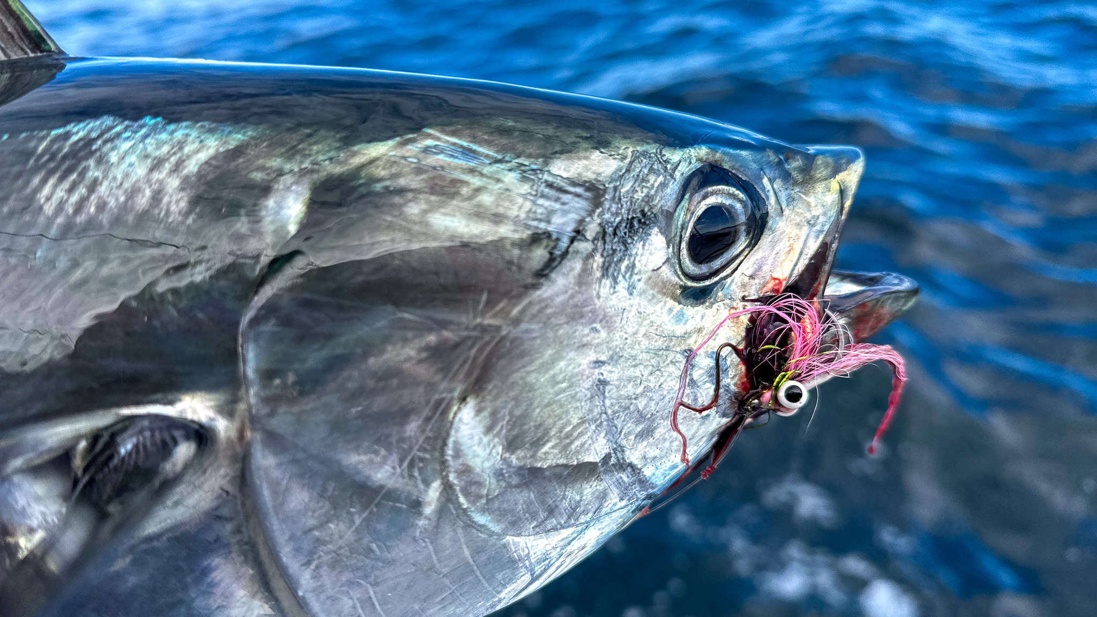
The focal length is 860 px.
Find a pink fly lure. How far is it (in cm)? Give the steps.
Position in the image: (800, 356)
Endpoints: (686, 358), (901, 356)
Span in pixels = √((901 − 686)² + (358 − 356)²) = 215 px
True span ≈ 5.2 cm
Depth = focal length × true span ÷ span in pixels = 860 × 5.2 ÷ 215 = 20.8 cm
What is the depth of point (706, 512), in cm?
31.1
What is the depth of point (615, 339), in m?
0.191
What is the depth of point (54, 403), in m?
0.173
